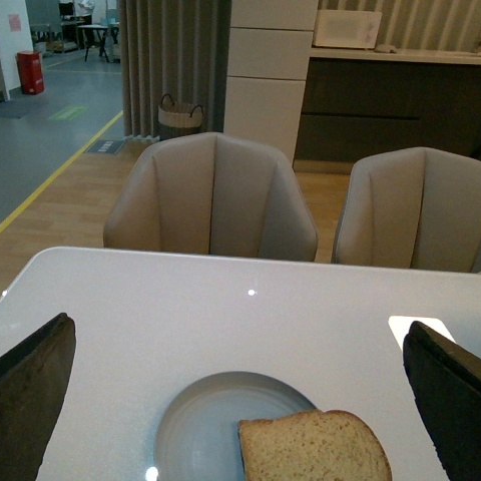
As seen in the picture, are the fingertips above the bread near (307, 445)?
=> yes
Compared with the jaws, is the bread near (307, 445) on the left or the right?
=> right
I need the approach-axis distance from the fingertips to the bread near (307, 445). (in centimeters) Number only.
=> 17.7
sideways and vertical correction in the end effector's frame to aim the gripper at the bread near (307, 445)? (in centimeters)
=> right 10.2, down 31.8
